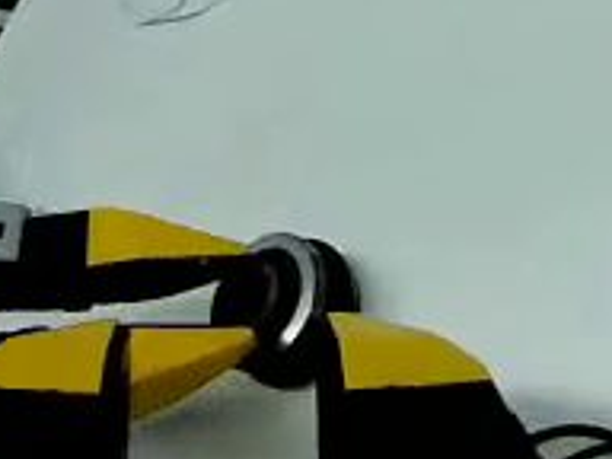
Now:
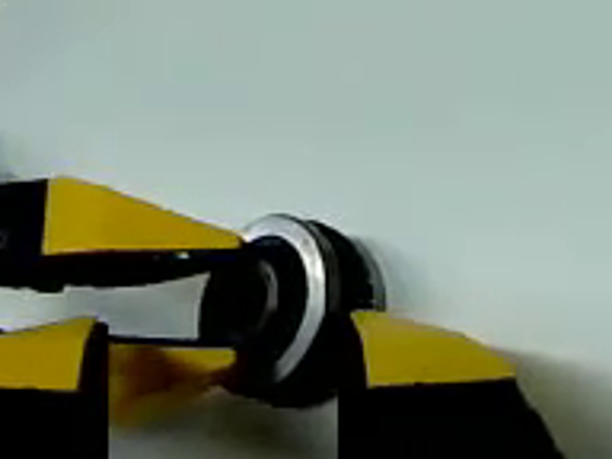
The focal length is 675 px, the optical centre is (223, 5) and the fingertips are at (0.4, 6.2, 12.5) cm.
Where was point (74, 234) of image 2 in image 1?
[114, 249]
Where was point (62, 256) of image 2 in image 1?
[103, 266]
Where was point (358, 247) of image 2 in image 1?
[345, 259]
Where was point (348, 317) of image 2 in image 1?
[328, 319]
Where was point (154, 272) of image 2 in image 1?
[175, 285]
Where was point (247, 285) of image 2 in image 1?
[252, 286]
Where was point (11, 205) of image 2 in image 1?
[54, 232]
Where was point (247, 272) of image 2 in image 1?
[253, 275]
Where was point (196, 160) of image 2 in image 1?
[208, 195]
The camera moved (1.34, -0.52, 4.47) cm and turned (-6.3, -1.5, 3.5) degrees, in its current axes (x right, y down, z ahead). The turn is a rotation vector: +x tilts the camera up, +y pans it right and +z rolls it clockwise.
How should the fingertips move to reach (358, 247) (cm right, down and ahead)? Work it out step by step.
In image 1: (345, 259)
Lens distortion: large, but it has little effect on this depth
Without the rotation = (345, 259) rotated by (6.3, 1.5, -3.5) degrees = (372, 170)
Shift in y = 170 − 247 = -77 px
Pixels from centre = 170 − 5 = 165 px
Depth = (focal length × move down − pixels from centre × move ahead) ÷ shift = (675 × (-0.52) − 165 × 4.47) ÷ (-77) = (-351 − 737.55) ÷ (-77) = -1088.55 ÷ (-77) = 14.1 cm
Right of the camera ≈ 3.0 cm
Down from the camera ≈ 5.4 cm
Offset = (right, down, depth) − fingertips = (3.0, 5.4, 14.1) − (0.4, 6.2, 12.5) = (2.6, -0.8, 1.6) cm
Between the fingers? no
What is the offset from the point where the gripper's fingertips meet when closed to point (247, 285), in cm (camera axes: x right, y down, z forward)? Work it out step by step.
In image 1: (252, 286)
Lens distortion: large, but it has little effect on this depth
Without the rotation = (252, 286) rotated by (6.3, 1.5, -3.5) degrees = (283, 200)
Shift in y = 200 − 285 = -85 px
Pixels from centre = 200 − 5 = 195 px
Depth = (focal length × move down − pixels from centre × move ahead) ÷ shift = (675 × (-0.52) − 195 × 4.47) ÷ (-85) = (-351 − 871.65) ÷ (-85) = -1222.65 ÷ (-85) = 14.4 cm
Right of the camera ≈ 0.5 cm
Down from the camera ≈ 6.4 cm
Offset = (right, down, depth) − fingertips = (0.5, 6.4, 14.4) − (0.4, 6.2, 12.5) = (0.1, 0.2, 1.9) cm
Between the fingers? no
